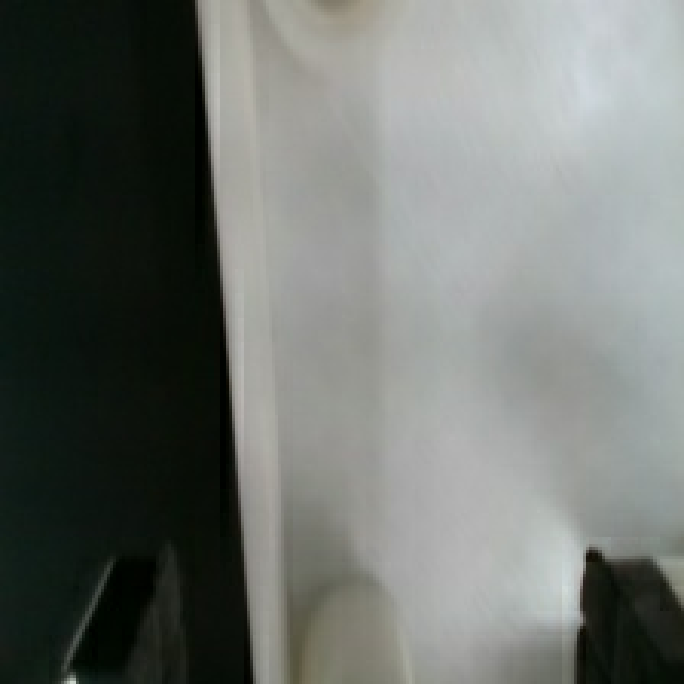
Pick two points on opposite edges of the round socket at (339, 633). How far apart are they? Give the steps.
Real span ≈ 2.8 cm
Opposite edges: (306, 633), (398, 633)
Span in pixels = 398 − 306 = 92 px
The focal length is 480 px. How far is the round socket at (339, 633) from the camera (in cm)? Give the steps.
Depth = focal length × real span / span in pixels = 480 × 2.8 / 92 = 14.6 cm
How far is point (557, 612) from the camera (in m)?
0.157
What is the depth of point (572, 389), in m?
0.141
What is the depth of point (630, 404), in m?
0.144
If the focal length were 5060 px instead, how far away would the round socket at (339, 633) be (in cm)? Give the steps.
Depth = focal length × real span / span in pixels = 5060 × 2.8 / 92 = 154.0 cm
